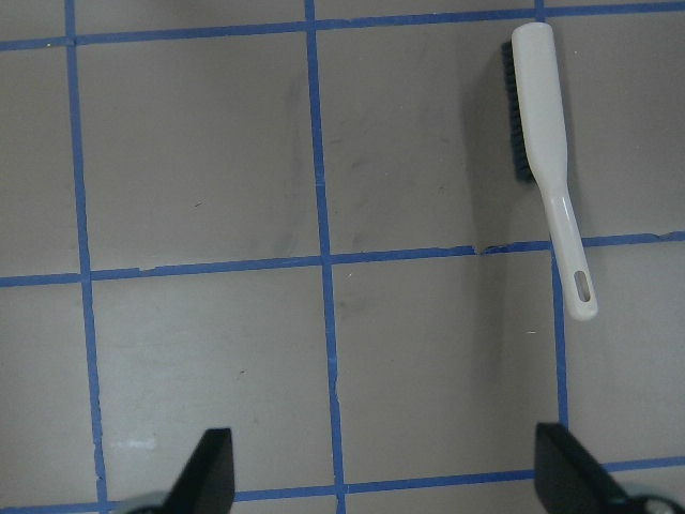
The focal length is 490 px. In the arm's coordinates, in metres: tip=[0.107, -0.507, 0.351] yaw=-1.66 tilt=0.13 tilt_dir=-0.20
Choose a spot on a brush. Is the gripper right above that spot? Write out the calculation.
Brush: at (531, 74)
Going straight down, the gripper lands at: (353, 326)
Gap right in the image ~ 0.167 m
Gap up in the image ~ 0.237 m
Image right, in the arm's axes = (cos(yaw), sin(yaw)) = (cos(-1.66), sin(-1.66)) = (-0.089, -0.996)
Image up, in the arm's axes = (-sin(yaw), cos(yaw)) = (0.996, -0.089)
Move = gap right * image right + gap up * image up = 0.167 * (-0.089, -0.996) + 0.237 * (0.996, -0.089) = (0.221, -0.187) m
Target = tip + move = (0.107, -0.507) + (0.221, -0.187) = (0.328, -0.694) m
Distance to move = sqrt(0.221**2 + (-0.187)**2) = 0.289 m
Lined up (within 0.02 m)? 0.289 >= 0.02, so no
